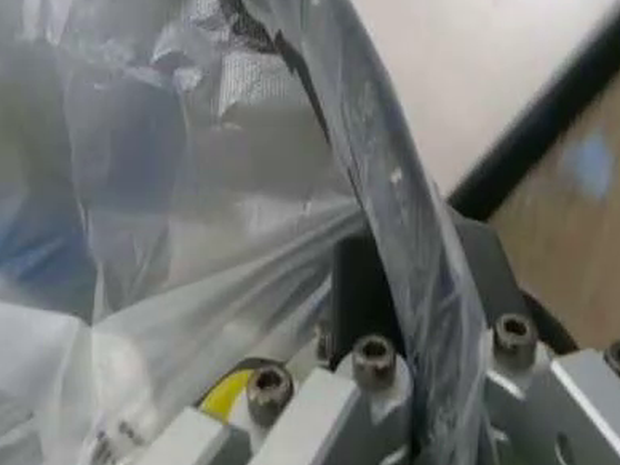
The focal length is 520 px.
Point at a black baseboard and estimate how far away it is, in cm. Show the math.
Pixel: (590, 72)
Opposite edges: (578, 56), (607, 82)
Size in pixels = √((607 − 578)² + (82 − 56)²) = 39 px
Physical size ≈ 3.7 cm
Depth = focal length × physical size / size in pixels = 520 × 3.7 / 39 = 49.3 cm
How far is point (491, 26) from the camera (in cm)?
43.7
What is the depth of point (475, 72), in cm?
45.2
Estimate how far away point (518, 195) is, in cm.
51.1
